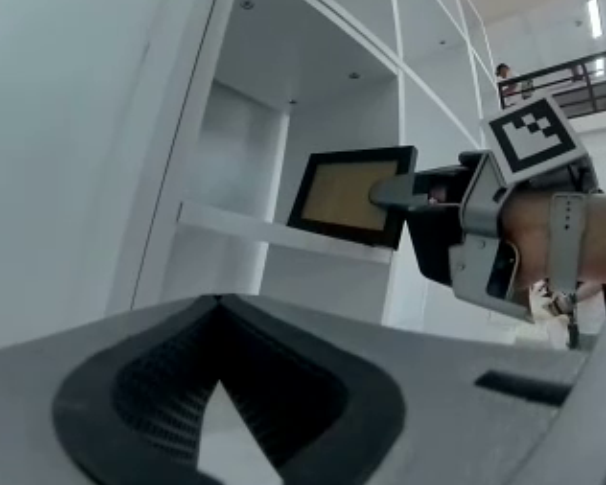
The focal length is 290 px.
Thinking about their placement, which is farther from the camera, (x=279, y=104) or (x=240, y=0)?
(x=279, y=104)

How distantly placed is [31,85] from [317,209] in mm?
425

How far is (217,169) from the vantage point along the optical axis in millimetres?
446

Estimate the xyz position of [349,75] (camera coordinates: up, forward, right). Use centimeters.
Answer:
(22.3, 36.7, 7.6)

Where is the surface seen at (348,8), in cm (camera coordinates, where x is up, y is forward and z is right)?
(40.3, 42.4, 10.9)

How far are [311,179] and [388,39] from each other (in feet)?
0.790

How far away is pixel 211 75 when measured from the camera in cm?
17.2

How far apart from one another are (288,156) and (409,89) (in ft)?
0.742

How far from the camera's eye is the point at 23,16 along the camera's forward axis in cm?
18.9

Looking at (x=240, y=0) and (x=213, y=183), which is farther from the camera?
(x=213, y=183)

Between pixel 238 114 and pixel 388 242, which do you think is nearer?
pixel 388 242

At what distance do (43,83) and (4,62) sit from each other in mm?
66

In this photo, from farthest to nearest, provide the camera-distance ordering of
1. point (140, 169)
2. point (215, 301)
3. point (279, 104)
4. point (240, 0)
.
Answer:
point (279, 104)
point (240, 0)
point (140, 169)
point (215, 301)

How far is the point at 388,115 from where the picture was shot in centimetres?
36.8

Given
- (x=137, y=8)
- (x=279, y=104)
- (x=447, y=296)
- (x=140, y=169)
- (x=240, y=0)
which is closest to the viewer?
(x=140, y=169)

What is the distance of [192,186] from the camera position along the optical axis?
0.418m

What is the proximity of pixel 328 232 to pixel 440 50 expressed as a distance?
2.340ft

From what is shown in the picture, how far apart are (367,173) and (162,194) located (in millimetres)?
248

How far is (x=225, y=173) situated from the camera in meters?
0.458

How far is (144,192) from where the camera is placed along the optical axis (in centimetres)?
15.2

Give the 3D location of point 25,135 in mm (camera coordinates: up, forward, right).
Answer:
(118, 240, -348)

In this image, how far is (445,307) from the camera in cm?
97.0

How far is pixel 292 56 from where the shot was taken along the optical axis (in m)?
0.332
